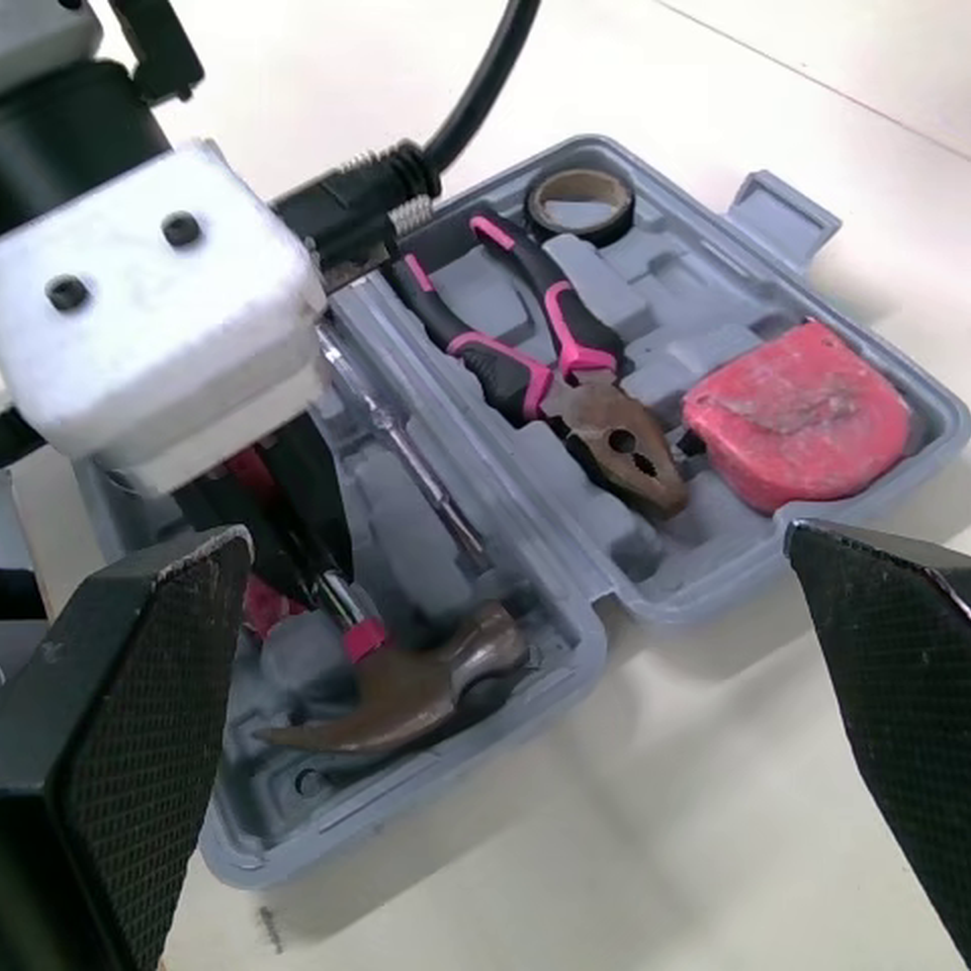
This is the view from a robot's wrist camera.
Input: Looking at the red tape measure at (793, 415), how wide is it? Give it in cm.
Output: 5.8
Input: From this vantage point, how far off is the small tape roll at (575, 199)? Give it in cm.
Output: 32.7
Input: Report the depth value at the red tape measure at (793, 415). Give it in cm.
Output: 23.5
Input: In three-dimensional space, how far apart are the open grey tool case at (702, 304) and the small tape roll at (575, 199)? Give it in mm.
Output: 80
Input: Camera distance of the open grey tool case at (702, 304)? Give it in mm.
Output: 282
